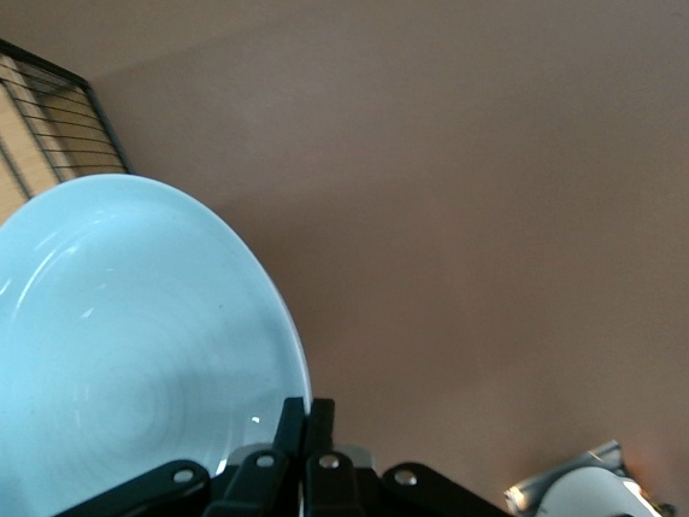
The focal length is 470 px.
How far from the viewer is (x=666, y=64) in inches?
23.56

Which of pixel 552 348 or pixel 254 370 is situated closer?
pixel 254 370

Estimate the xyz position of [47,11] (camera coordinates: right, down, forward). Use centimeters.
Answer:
(-30.6, -25.5, 47.5)

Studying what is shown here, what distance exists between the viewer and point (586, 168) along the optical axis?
0.611m

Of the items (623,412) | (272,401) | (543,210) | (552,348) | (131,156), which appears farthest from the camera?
(623,412)

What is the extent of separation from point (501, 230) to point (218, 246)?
50.0cm

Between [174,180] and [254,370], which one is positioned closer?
[254,370]

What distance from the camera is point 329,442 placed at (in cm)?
13.1

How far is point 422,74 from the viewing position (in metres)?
0.550

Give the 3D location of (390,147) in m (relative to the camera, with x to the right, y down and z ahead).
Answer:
(0.056, -0.134, 0.563)

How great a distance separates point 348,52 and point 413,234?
0.229 metres

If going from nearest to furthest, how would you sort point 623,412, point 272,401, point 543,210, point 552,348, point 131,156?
point 272,401 → point 131,156 → point 543,210 → point 552,348 → point 623,412

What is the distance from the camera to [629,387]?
2.294 feet

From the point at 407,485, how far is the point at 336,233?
1.561 feet

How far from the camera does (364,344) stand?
2.008 feet

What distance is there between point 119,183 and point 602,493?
744 mm

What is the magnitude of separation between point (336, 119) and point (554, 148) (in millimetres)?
285

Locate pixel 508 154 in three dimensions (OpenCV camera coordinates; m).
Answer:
(0.208, -0.131, 0.590)

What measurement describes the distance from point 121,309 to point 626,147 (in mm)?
652

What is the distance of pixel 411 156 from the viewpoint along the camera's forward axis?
22.41 inches

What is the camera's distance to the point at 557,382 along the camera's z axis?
67.6cm

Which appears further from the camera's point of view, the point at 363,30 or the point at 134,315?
the point at 363,30

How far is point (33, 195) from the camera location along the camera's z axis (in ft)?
1.176
